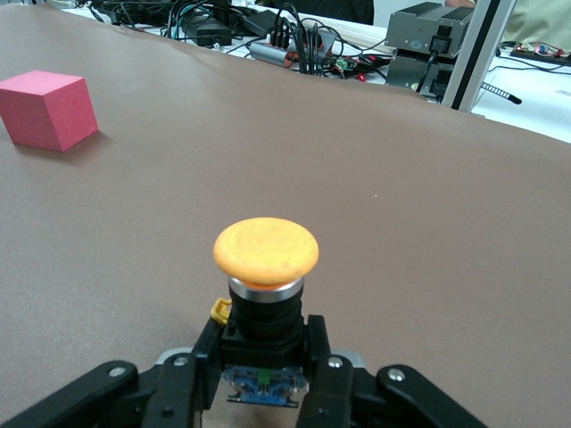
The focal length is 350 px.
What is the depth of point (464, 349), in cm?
20.6
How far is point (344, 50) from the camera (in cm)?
80.3
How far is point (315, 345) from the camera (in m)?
0.13
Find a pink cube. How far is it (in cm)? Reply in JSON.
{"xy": [46, 109], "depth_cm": 32.3}
